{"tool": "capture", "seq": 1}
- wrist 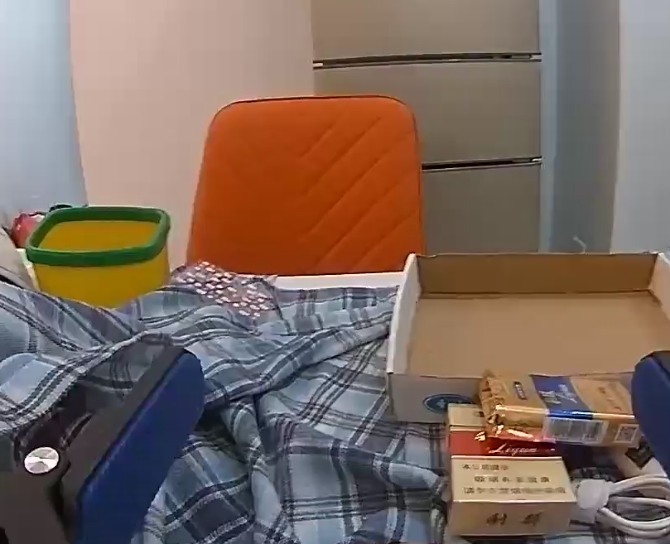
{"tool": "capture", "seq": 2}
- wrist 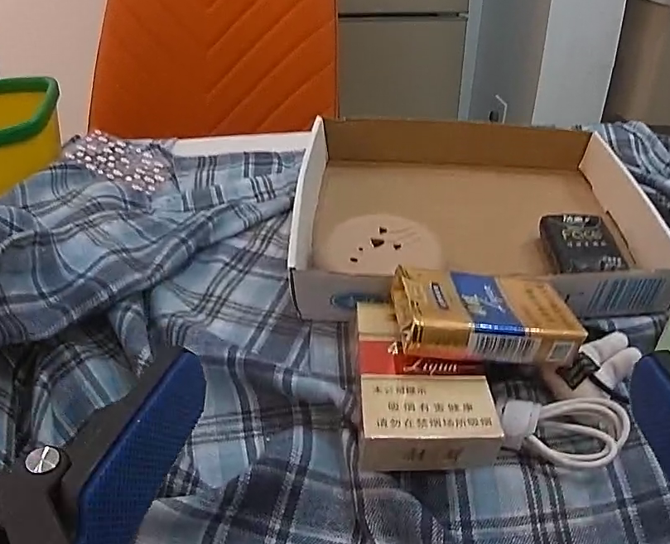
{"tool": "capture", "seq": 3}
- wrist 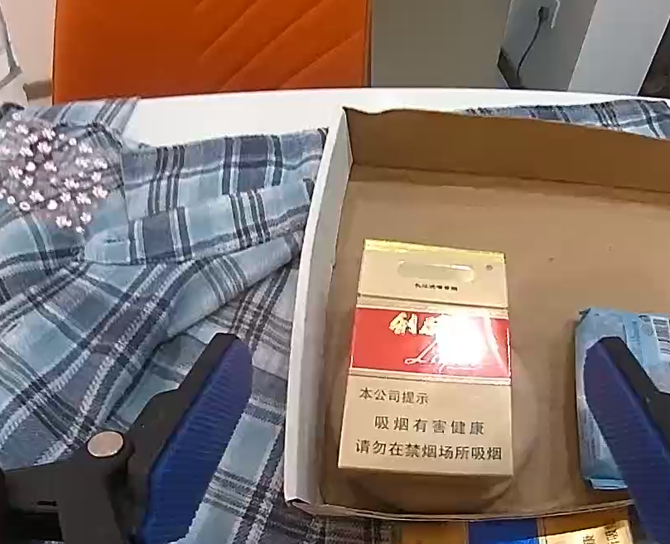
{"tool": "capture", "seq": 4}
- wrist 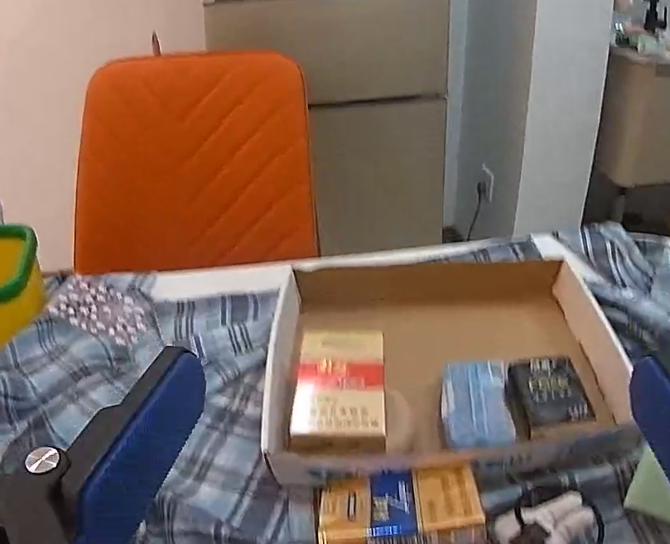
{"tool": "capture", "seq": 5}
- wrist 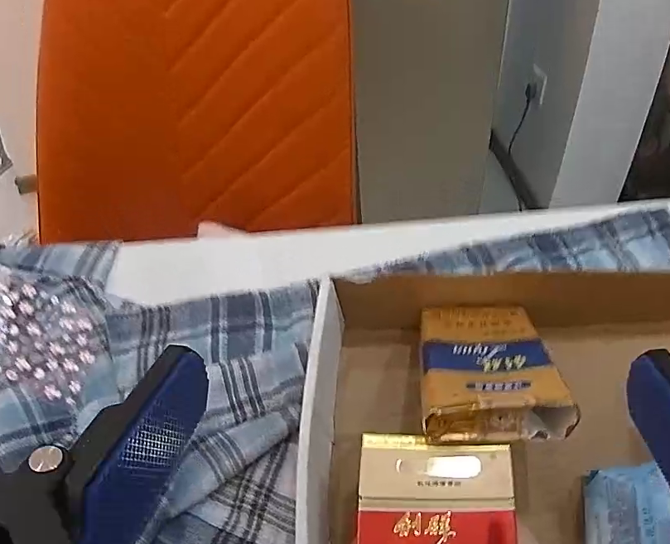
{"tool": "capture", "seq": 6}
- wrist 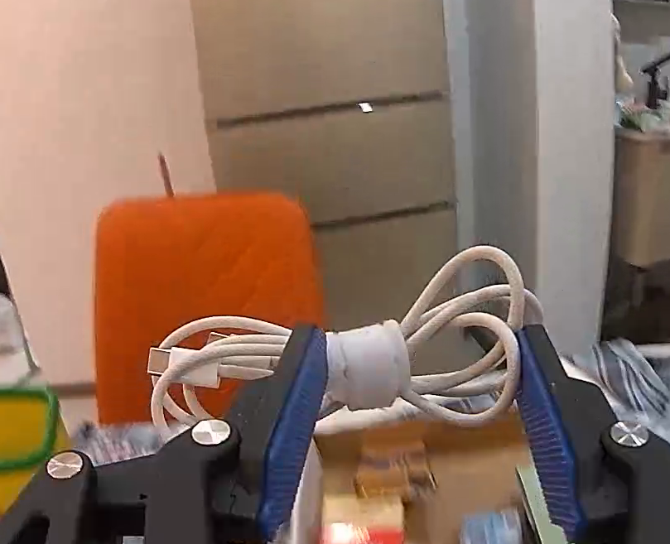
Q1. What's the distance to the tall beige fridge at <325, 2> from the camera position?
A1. 90.9 cm

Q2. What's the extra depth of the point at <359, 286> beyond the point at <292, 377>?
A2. 106.1 cm

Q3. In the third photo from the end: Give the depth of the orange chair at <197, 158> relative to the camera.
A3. 65.8 cm

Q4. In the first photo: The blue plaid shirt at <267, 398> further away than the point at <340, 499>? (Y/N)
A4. Y

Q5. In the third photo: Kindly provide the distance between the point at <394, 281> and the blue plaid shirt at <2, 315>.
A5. 17.1 cm

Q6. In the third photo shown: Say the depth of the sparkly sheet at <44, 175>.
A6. 25.2 cm

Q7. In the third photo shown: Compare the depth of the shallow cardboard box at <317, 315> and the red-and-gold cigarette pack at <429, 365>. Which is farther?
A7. the shallow cardboard box

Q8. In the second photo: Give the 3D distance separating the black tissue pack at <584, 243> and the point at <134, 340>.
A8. 27.9 cm

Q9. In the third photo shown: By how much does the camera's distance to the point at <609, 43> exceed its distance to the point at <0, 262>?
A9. 81.4 cm

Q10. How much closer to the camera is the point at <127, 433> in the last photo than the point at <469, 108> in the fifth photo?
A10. 47.1 cm

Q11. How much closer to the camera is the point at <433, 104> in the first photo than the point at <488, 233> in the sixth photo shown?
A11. 53.2 cm

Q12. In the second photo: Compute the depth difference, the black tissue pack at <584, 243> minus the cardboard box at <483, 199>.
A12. -7.5 cm

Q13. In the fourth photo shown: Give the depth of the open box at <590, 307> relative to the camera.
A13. 36.1 cm

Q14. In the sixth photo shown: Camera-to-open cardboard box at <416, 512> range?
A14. 37.3 cm

